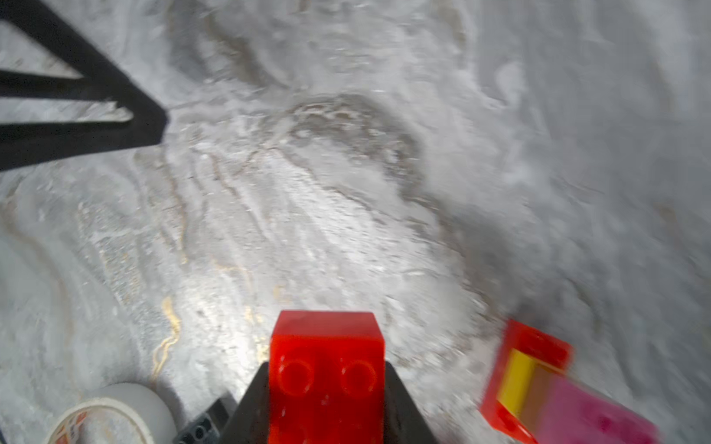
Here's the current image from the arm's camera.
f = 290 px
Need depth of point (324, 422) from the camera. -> By my estimate, point (324, 422) is 0.080 metres from the camera.
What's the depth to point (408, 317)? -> Along the camera's viewing axis, point (408, 317) is 0.218 metres out.
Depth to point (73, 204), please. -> Point (73, 204) is at a depth of 0.227 metres.
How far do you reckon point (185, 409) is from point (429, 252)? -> The straight-line distance between point (185, 409) and point (429, 252) is 0.214 metres.
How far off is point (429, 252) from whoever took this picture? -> From the viewpoint of this photo, point (429, 252) is 0.223 metres away.
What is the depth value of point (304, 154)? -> From the viewpoint of this photo, point (304, 154) is 0.229 metres away.
